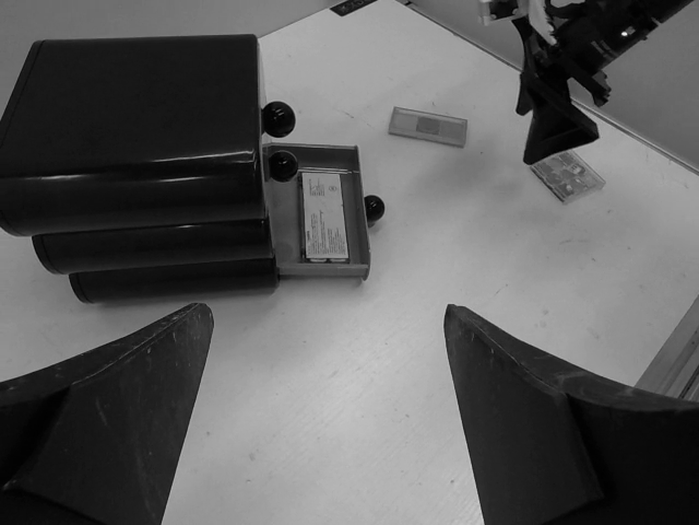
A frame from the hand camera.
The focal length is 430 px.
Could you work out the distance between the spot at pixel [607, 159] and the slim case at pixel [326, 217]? 15.8 inches.
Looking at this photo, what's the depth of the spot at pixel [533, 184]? 21.6 inches.
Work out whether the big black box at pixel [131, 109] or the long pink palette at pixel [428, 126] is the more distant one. The long pink palette.
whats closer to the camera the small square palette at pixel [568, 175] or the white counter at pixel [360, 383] The white counter.
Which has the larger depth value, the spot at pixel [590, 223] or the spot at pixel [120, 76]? The spot at pixel [590, 223].
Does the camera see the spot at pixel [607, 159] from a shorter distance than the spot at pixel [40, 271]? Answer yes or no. No.
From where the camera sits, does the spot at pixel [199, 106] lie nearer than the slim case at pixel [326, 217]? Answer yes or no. Yes.
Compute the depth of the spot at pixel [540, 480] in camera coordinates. 3.1 inches.
